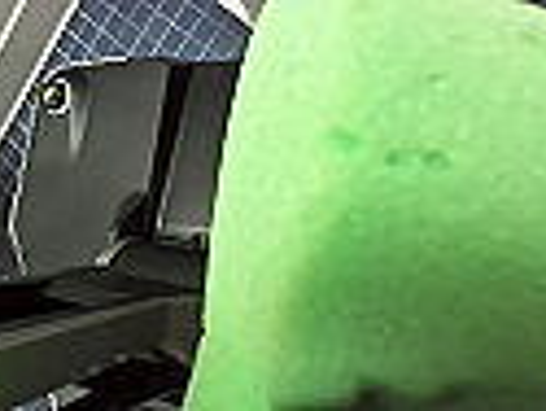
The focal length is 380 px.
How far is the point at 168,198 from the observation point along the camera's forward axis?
1.632 ft

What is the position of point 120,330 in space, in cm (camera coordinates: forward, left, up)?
(21.1, 8.7, -7.1)

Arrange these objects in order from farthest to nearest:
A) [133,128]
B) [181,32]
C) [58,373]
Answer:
[181,32], [133,128], [58,373]

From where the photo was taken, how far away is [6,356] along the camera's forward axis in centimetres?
14.6

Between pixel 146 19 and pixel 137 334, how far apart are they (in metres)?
0.81

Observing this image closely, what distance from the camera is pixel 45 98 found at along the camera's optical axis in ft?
1.75

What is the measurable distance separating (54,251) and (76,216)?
56 millimetres

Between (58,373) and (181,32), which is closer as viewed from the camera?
(58,373)

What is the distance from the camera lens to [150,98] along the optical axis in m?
0.50

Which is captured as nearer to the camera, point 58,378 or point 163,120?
point 58,378

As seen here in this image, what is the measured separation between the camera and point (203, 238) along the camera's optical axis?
46.9 centimetres

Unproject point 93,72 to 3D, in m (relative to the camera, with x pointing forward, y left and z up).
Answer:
(0.533, 0.257, 0.191)

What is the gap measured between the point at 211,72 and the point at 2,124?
0.75 m

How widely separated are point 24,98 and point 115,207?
0.71m

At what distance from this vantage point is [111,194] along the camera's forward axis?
0.49 m

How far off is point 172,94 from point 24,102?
69.2 centimetres

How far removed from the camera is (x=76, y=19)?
904 mm

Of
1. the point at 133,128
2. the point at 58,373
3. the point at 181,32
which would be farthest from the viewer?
the point at 181,32

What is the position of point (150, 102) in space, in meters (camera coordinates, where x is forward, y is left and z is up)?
(0.500, 0.163, 0.137)

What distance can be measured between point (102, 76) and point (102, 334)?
442 mm

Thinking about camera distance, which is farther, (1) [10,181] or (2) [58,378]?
(1) [10,181]

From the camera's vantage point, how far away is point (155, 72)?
1.659 feet

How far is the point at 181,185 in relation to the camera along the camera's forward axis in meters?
0.50
